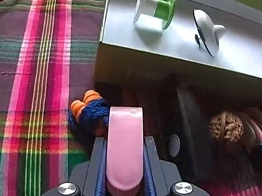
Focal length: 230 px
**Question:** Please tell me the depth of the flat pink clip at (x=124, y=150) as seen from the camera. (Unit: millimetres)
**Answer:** 105 millimetres.

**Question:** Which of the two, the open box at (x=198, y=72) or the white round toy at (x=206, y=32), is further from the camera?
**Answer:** The white round toy.

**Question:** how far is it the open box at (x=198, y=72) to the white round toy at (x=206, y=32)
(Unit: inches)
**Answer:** 2.1 inches.

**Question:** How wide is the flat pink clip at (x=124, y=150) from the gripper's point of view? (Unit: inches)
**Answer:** 0.7 inches.

